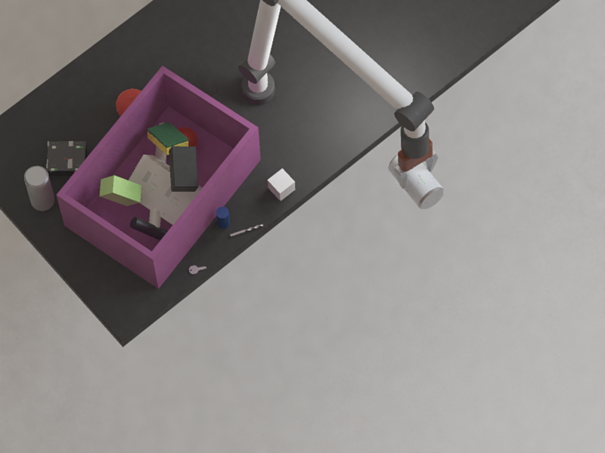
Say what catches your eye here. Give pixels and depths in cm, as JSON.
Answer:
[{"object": "block", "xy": [120, 190], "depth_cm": 529.9}, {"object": "cube", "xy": [281, 184], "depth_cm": 539.8}]

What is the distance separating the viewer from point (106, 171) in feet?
17.73

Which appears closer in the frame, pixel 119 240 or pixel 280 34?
pixel 119 240

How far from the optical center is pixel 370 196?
6389 mm

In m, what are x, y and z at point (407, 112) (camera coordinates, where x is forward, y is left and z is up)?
(4.989, -0.213, 0.232)

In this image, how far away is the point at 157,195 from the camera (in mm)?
5357

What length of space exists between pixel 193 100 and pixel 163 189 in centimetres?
20.9

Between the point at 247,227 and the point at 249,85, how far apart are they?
33.0 cm

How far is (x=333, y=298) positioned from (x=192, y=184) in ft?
3.50

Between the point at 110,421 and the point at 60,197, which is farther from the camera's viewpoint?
the point at 110,421

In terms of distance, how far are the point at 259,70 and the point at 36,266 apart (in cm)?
119.4

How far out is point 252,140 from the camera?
5327mm

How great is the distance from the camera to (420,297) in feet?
20.59

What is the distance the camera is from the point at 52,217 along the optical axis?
5421 mm

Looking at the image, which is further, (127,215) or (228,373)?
(228,373)

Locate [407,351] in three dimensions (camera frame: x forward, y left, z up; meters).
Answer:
(6.220, -0.268, -0.318)

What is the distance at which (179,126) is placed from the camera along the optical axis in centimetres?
550.1

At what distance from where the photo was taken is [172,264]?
5.34m
